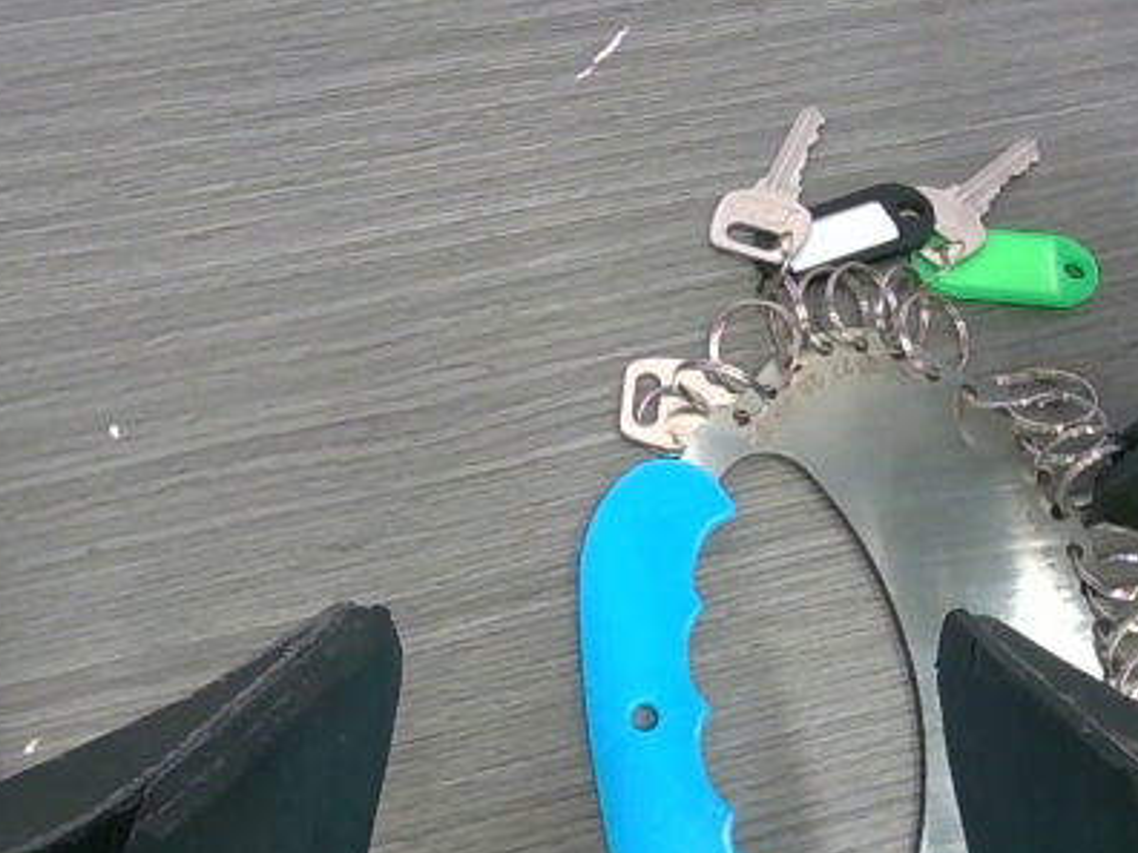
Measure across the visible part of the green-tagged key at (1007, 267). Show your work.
Real size ≈ 4.9 cm
Edges: (912, 260), (1098, 275)
Size in the image = √((1098 − 912)² + (275 − 260)²) = 187 px
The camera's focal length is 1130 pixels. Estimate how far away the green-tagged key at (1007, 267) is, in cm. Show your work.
Depth = focal length × real size / size in the image = 1130 × 4.9 / 187 = 29.6 cm
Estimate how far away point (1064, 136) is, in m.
0.31
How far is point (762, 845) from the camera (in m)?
0.24
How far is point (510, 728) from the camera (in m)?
0.24
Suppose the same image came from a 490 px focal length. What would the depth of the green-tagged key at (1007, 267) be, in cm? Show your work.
Depth = focal length × real size / size in the image = 490 × 4.9 / 187 = 12.8 cm
